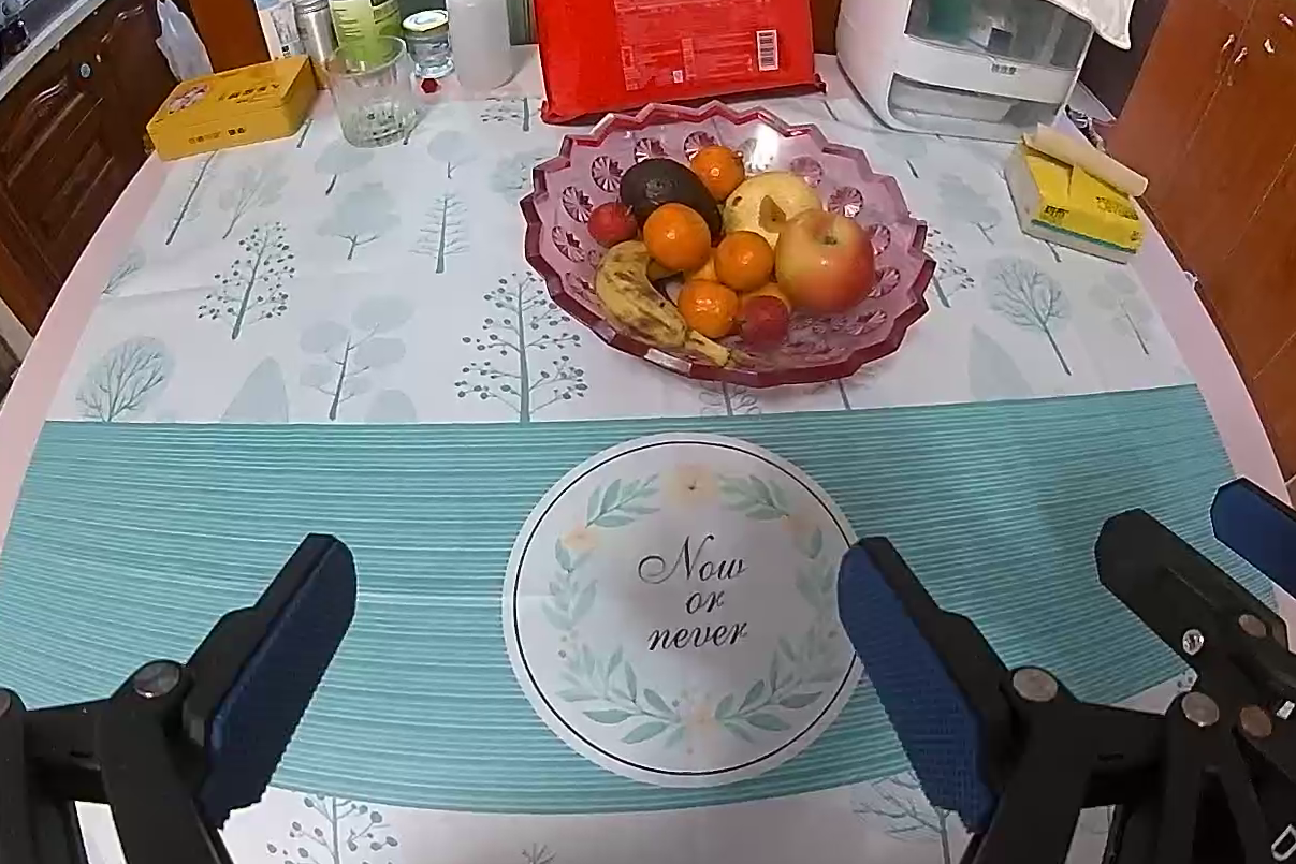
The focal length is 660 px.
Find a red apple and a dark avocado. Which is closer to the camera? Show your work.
Red apple: at (825, 259), depth ≈ 39.1 cm
Dark avocado: at (664, 186), depth ≈ 44.9 cm
Depths: 39.1 < 44.9
Closer to the camera: red apple
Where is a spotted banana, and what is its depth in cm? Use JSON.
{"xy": [642, 304], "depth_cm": 36.9}
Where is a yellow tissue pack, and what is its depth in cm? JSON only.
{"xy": [1077, 191], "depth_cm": 47.5}
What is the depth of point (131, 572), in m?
0.34
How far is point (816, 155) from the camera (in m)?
0.48
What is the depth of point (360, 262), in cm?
49.6
